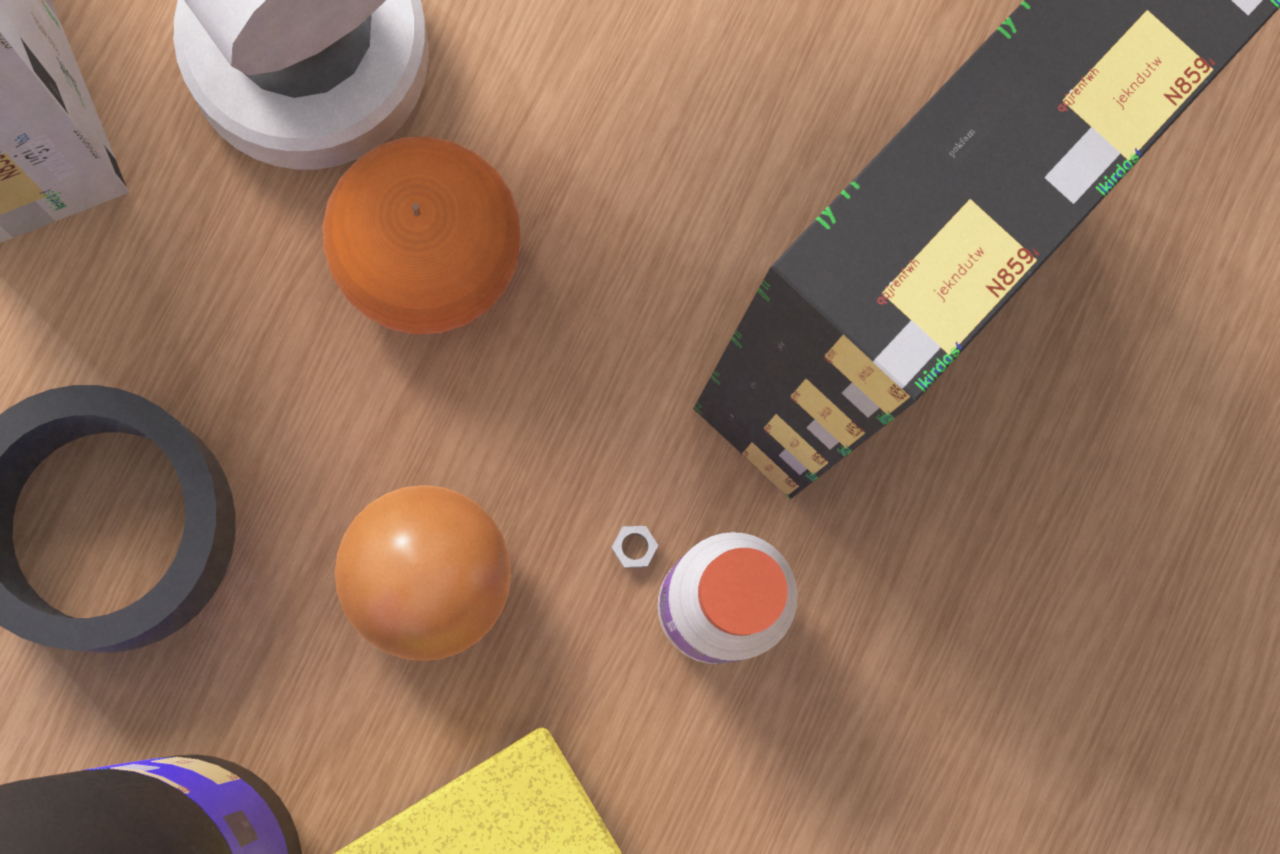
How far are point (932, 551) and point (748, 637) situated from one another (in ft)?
0.433

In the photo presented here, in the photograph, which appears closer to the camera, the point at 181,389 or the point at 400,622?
the point at 400,622

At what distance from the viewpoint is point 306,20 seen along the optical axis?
0.649m

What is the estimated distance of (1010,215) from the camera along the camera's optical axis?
0.534 m

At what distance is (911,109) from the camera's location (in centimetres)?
81.1

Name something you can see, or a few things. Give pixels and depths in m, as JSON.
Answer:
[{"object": "box", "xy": [958, 219], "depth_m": 0.533}]

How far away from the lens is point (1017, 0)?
0.820 metres

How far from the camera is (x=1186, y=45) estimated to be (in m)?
0.543

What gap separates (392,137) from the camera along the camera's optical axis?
798mm

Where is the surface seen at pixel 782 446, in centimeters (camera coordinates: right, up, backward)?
(5.2, -0.7, -71.1)

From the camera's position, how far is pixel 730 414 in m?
0.738

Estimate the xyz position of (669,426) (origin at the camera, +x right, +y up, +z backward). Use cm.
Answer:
(1.2, 0.0, -78.7)

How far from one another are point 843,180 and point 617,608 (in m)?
0.200

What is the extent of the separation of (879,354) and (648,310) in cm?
27.5

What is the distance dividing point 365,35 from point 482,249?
0.099m

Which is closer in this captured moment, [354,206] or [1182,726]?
[354,206]

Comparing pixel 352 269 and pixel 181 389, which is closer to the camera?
pixel 352 269

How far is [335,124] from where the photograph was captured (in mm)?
761
